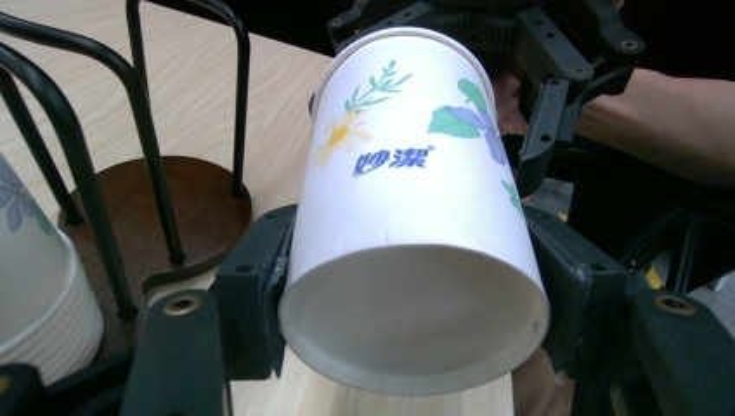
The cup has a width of 1.8 inches.
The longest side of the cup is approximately 3.6 inches.
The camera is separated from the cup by 2.4 inches.
